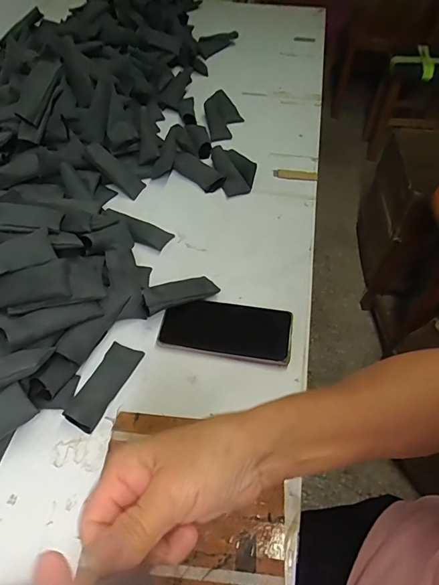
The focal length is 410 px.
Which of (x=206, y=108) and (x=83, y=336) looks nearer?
(x=83, y=336)

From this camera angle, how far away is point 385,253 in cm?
134.0

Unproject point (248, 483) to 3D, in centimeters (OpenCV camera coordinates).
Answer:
(1.6, 10.7, 22.8)

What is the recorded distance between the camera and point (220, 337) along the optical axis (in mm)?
496

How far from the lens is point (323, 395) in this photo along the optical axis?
0.273 metres

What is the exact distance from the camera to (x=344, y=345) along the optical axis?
1.378m

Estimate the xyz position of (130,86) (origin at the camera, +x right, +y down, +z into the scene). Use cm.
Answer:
(-16.6, -38.5, 75.8)

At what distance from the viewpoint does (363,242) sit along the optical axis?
1.374 meters

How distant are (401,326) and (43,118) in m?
1.309

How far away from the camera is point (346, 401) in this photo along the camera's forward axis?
0.274 meters

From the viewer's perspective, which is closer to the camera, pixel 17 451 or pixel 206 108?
pixel 17 451

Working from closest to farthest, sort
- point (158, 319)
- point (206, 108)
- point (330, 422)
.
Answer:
point (330, 422) → point (158, 319) → point (206, 108)

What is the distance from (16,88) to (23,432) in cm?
53.3

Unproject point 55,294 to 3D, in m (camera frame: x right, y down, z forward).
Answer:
(-0.181, 0.003, 0.449)

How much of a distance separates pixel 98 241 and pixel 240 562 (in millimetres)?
384

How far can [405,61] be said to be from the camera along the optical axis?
1.451 metres

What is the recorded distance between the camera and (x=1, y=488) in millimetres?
399

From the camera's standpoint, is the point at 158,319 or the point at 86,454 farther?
the point at 158,319

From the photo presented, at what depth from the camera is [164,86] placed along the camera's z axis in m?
0.843

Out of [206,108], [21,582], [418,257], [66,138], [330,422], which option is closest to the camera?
[330,422]

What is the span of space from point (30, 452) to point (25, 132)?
485 millimetres

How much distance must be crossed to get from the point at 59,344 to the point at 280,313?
26.4cm

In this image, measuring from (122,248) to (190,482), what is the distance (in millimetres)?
387
